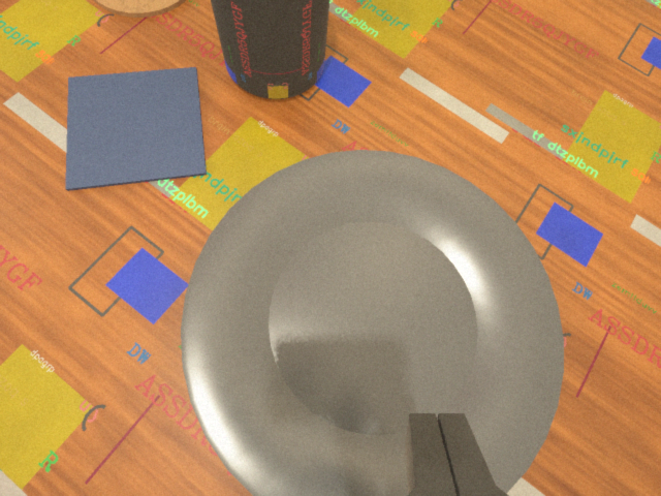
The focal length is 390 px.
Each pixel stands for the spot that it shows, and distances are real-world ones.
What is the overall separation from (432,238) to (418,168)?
0.155ft

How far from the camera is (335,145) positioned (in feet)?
0.92

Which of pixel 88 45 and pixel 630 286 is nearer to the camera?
pixel 630 286

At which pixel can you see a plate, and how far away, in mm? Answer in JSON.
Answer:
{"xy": [367, 327], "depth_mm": 238}

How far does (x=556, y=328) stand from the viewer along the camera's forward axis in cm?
23.6

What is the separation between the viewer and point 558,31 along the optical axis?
1.087 feet

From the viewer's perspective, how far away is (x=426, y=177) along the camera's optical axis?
0.26 meters

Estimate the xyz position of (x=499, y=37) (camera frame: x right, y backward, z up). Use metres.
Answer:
(0.139, -0.324, 0.173)

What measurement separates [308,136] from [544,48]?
215mm

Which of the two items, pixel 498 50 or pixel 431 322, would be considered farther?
pixel 498 50

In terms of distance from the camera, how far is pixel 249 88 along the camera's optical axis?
0.913 ft

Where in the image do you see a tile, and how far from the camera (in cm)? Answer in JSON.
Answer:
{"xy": [133, 128], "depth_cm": 26.9}

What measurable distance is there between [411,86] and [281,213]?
0.15 metres

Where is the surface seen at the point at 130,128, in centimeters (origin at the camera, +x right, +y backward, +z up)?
(-13.6, -26.9, 8.1)

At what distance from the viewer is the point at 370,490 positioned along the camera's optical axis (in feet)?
0.67

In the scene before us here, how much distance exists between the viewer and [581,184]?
28.6 centimetres

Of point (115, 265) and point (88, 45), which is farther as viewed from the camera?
point (88, 45)

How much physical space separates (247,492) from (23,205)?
0.724 ft

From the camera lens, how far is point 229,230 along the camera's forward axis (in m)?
0.24
